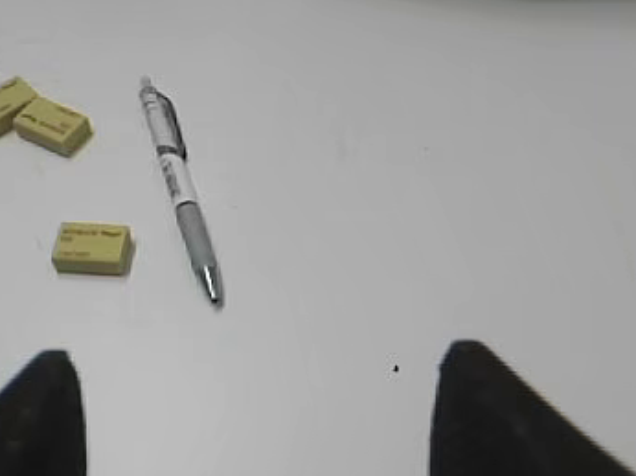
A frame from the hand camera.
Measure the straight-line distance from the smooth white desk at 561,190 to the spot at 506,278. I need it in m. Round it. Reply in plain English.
Somewhere around 0.06 m.
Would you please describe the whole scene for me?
A white and grey pen lies on a pale surface, with three small yellowish blocks with printed writing to its left. One of the blocks is cut off by the left edge of the photo. Two dark, blurry gripper fingers reach in at the bottom, and most of the right side is empty.
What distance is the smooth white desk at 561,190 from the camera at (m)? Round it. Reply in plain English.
0.41 m or so.
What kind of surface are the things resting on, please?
They are resting on a smooth, plain white surface.
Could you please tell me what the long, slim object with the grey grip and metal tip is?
A pen
